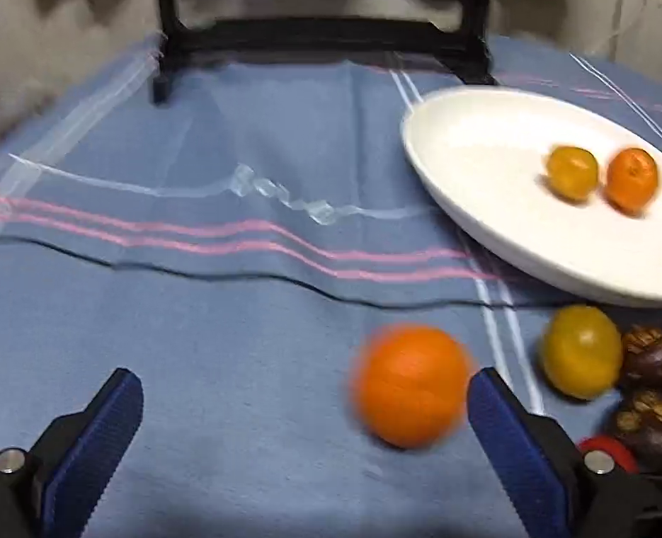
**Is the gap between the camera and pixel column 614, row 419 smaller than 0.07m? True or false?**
False.

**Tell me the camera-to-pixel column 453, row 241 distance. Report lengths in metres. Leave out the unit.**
0.240

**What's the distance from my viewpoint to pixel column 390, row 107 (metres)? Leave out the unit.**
0.373

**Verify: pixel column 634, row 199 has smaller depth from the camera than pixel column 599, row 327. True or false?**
False.

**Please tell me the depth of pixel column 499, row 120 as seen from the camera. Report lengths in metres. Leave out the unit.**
0.339

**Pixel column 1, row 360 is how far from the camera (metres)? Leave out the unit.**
0.157

